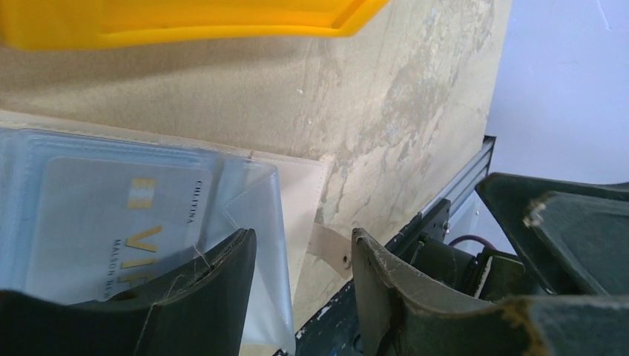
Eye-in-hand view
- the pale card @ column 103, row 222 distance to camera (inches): 4.1
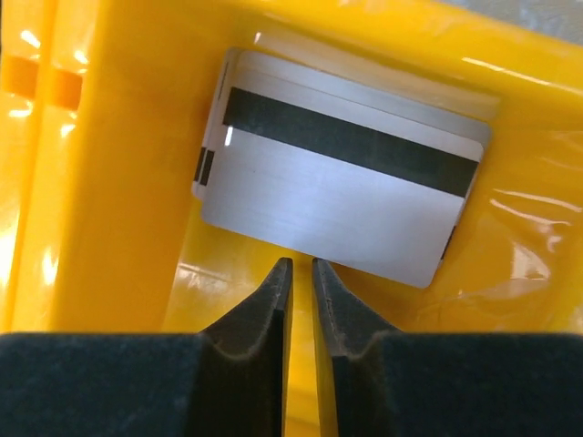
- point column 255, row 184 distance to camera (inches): 5.4
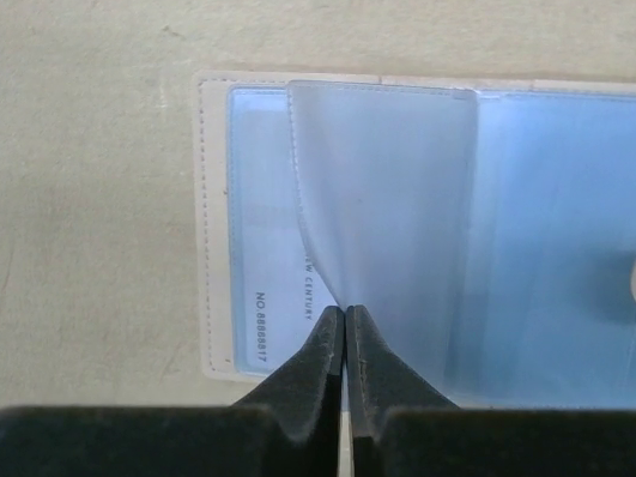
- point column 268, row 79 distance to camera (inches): 6.5
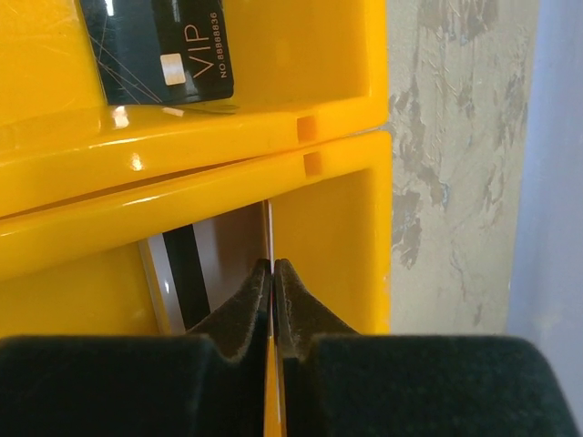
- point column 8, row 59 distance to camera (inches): 4.7
